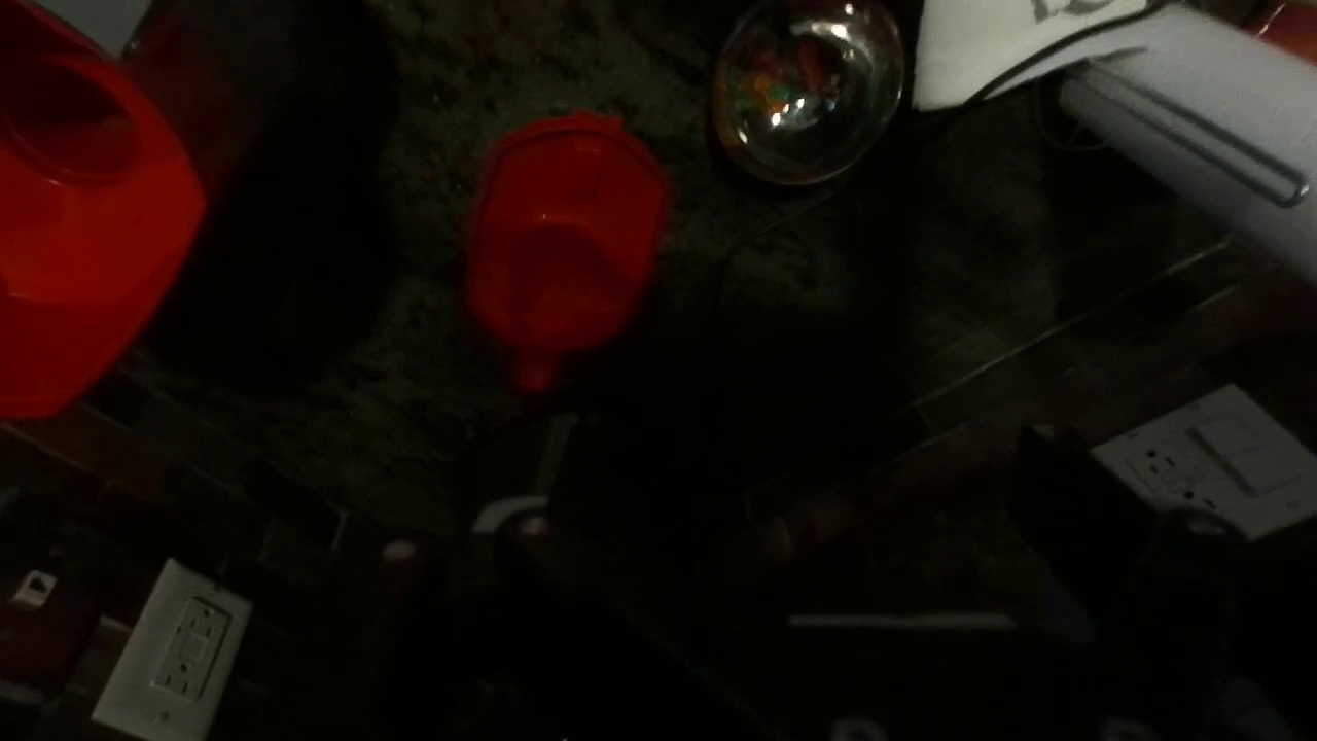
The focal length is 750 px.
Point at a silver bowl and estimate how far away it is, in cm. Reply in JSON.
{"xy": [811, 60], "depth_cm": 51.3}
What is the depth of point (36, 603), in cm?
45.9
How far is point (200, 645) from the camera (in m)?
0.530
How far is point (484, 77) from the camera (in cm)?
49.8
